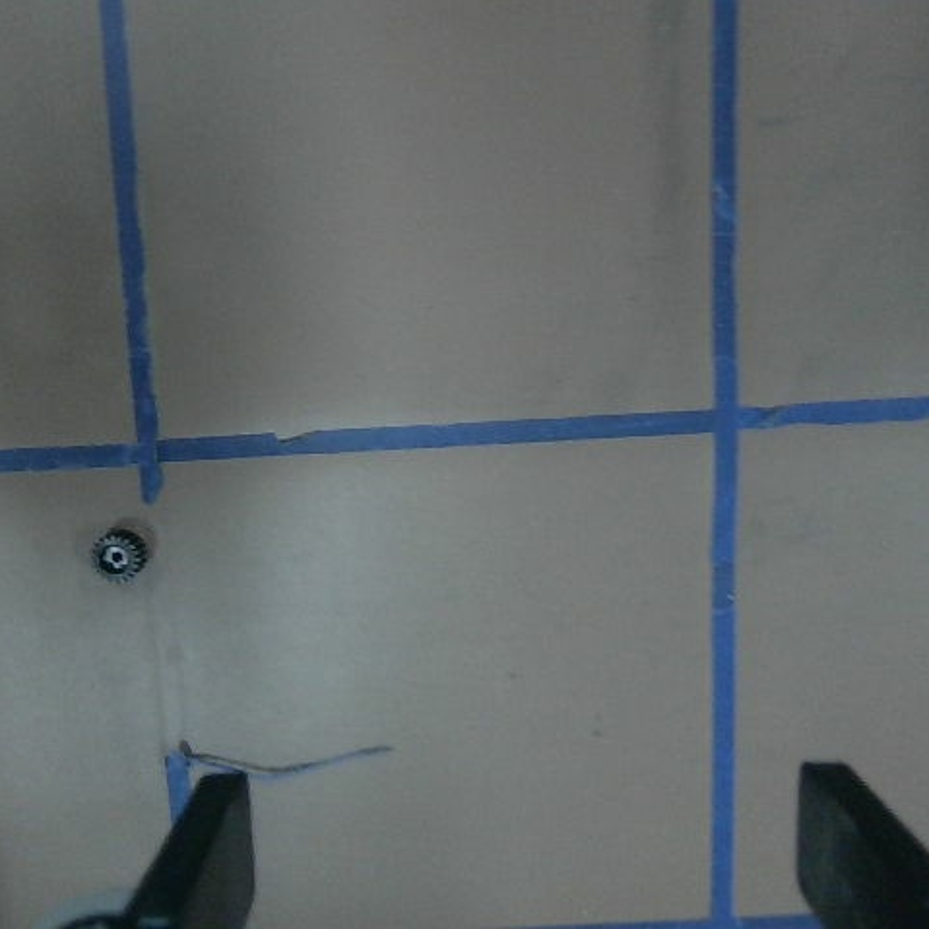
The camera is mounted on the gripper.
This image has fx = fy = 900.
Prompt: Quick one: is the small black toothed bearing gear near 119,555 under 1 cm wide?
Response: No

